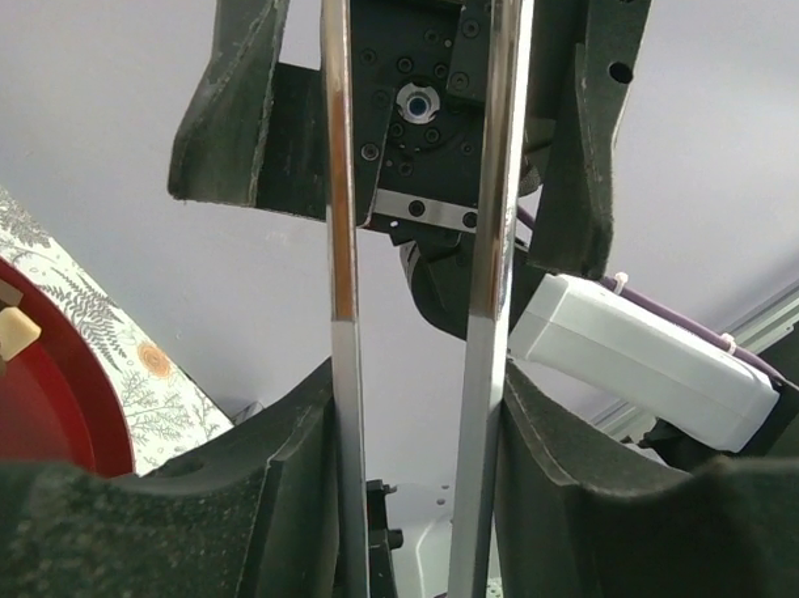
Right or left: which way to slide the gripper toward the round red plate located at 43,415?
Left.

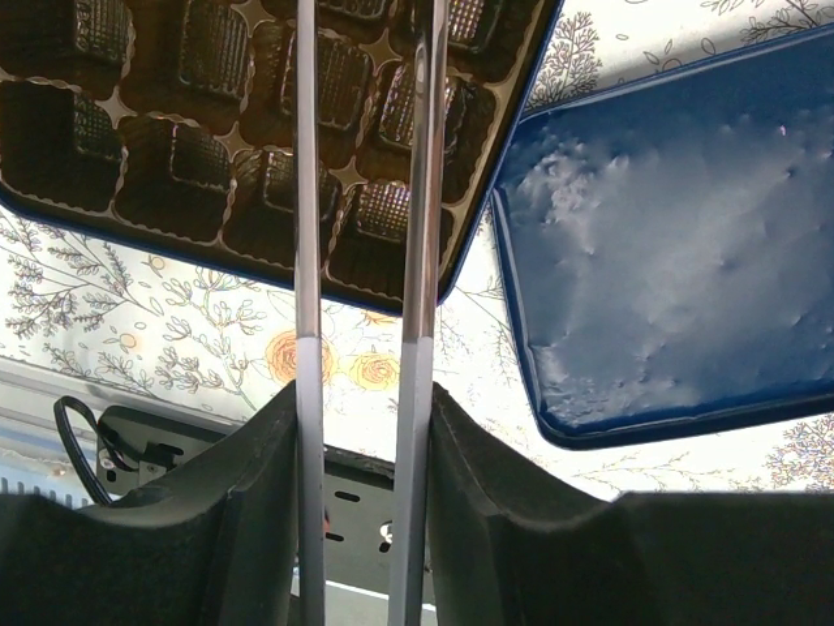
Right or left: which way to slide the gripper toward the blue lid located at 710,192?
Right.

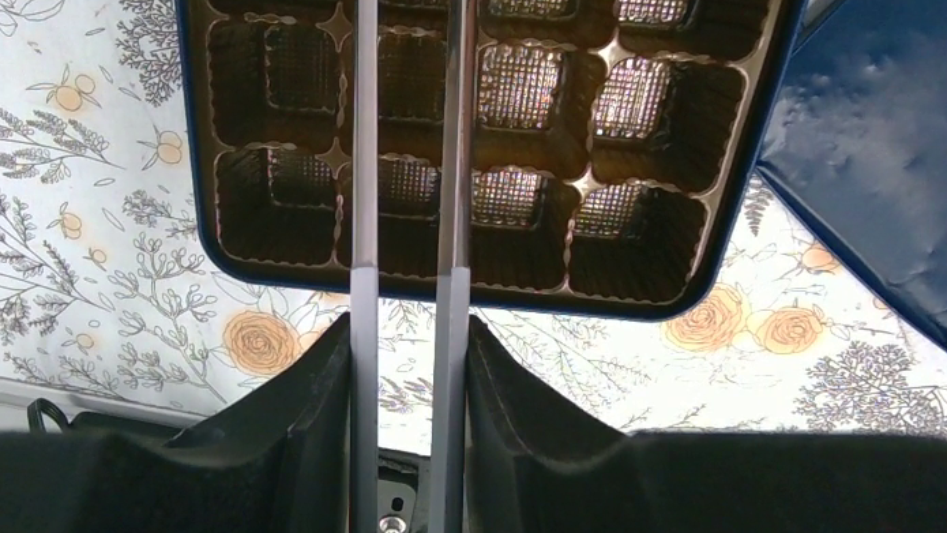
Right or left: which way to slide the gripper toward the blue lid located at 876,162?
Right.

